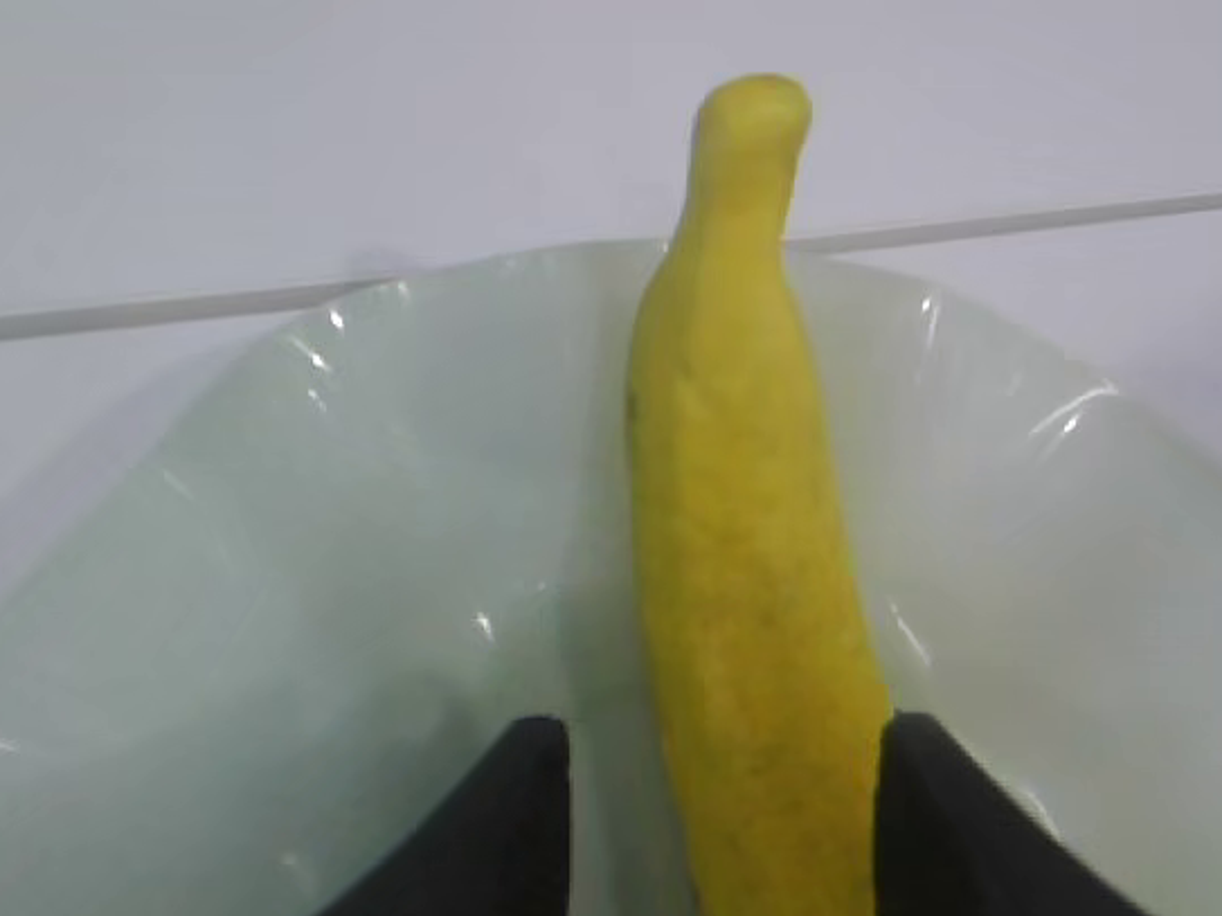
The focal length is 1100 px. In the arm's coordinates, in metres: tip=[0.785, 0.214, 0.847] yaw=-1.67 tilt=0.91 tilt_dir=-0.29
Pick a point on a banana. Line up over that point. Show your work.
Banana: pixel (750, 633)
Going straight down, the gripper lands at: (612, 912)
Error right in the image ~ 0.015 m
Error up in the image ~ 0.039 m
Image right, in the arm's axes = (cos(yaw), sin(yaw)) = (cos(-1.67), sin(-1.67)) = (-0.099, -0.995)
Image up, in the arm's axes = (-sin(yaw), cos(yaw)) = (0.995, -0.099)
Move = error right * image right + error up * image up = 0.015 * (-0.099, -0.995) + 0.039 * (0.995, -0.099) = (0.037, -0.019) m
Target = tip + move = (0.785, 0.214) + (0.037, -0.019) = (0.822, 0.195) m
Length of the move = sqrt(0.037**2 + (-0.019)**2) = 0.042 m
Lined up to begin with (within 0.02 m)? 0.042 >= 0.02, so no
